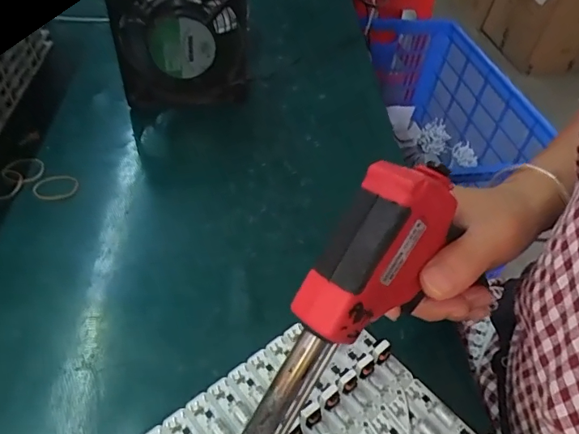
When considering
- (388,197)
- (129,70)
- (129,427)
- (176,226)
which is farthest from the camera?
(129,70)

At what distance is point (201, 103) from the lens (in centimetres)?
48.3

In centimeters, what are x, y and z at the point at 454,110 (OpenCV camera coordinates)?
(46.9, -30.2, 134.6)

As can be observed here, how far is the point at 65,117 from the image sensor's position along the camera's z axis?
1.500 ft

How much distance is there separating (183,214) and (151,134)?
0.437 feet

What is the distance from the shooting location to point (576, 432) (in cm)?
20.3

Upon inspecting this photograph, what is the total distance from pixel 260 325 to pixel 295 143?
0.228 m

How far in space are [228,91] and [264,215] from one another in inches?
6.34

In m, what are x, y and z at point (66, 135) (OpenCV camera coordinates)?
(-0.206, -0.075, 0.438)

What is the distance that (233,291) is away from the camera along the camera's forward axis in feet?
1.094

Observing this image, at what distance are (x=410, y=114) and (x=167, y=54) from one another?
1201 millimetres

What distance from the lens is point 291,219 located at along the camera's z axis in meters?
0.379

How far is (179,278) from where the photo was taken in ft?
1.116

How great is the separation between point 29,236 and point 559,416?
35.6cm

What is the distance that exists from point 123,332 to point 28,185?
17.0 cm

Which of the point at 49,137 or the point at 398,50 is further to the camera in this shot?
the point at 398,50

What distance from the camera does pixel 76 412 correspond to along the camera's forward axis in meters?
0.272

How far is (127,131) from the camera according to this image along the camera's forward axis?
445mm

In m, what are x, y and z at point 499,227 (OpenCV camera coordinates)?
(0.108, 0.005, 0.244)

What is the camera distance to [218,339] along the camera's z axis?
12.09 inches

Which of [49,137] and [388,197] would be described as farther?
[49,137]

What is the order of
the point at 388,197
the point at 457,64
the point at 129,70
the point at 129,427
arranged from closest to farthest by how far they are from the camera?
the point at 388,197 → the point at 129,427 → the point at 129,70 → the point at 457,64
